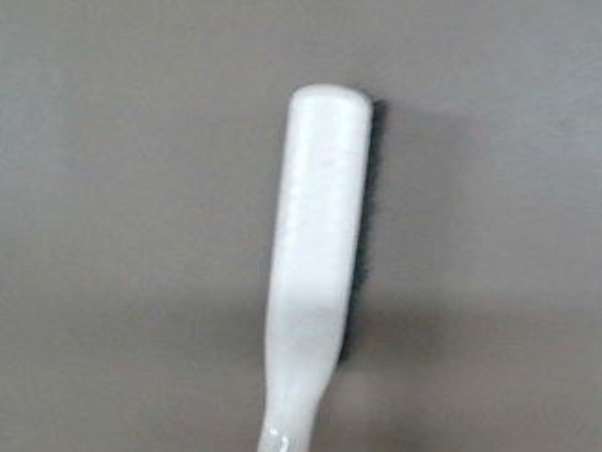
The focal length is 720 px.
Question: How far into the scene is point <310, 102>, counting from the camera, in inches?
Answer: Approx. 13.7 in.

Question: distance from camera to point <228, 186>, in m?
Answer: Approx. 0.401 m.

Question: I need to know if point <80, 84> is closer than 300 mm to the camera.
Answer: No.

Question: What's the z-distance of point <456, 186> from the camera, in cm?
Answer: Approx. 36.7 cm.

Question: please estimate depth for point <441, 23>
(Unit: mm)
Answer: Approx. 363 mm.

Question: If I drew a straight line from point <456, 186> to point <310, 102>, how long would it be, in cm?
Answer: Approx. 8.6 cm.

